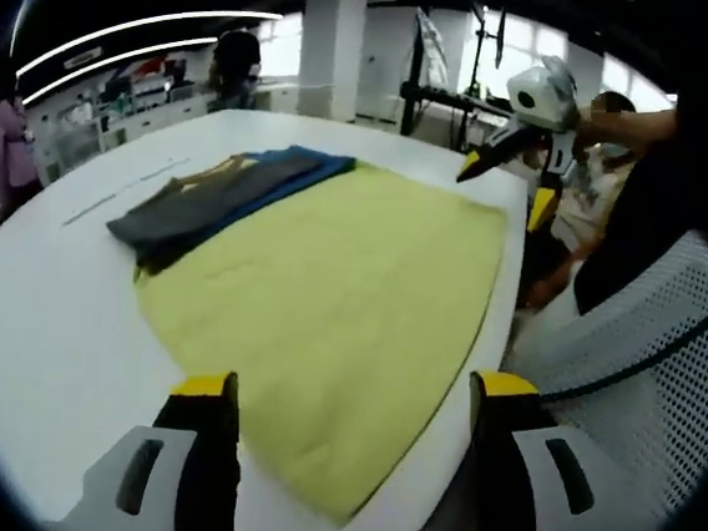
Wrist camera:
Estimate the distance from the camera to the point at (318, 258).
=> Somewhere near 22.4 cm.
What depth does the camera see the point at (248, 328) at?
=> It's 16.3 cm away.
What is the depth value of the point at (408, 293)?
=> Around 20.2 cm.
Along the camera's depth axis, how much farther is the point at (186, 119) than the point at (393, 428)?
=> I'd say 162.7 cm.
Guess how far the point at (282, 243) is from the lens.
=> I'd say 23.5 cm.
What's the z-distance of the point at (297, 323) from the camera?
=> 17.2 cm, roughly.
